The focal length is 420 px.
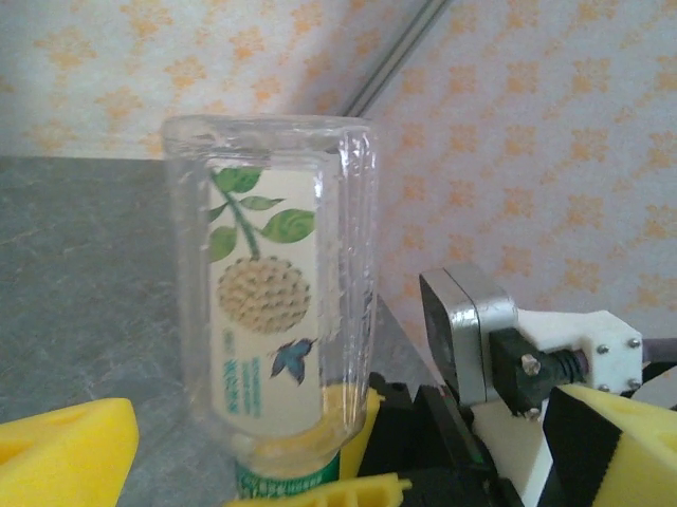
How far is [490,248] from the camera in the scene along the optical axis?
69.3cm

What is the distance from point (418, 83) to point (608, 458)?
0.750m

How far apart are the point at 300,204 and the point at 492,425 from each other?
12.1 centimetres

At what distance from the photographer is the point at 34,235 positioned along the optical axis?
0.471m

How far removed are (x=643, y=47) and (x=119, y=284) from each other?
2.366 feet

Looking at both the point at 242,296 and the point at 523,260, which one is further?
the point at 523,260

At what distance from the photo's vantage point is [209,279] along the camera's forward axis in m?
0.106

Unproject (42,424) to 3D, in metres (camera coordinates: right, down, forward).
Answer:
(-0.055, 0.032, 0.078)

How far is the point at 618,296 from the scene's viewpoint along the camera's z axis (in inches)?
23.03

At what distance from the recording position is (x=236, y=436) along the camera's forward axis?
119mm

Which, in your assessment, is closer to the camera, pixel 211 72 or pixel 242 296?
pixel 242 296

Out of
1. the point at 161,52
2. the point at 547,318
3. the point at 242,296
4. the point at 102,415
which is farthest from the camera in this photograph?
the point at 161,52

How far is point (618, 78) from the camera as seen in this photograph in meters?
0.549

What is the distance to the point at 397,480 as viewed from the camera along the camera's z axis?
0.454ft

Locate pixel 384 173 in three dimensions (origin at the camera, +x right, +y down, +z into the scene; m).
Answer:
(0.099, -0.156, 0.805)

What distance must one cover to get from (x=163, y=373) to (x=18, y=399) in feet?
0.428

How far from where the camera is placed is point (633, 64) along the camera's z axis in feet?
1.764

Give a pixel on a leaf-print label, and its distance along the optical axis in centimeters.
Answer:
(273, 317), 10.5 centimeters
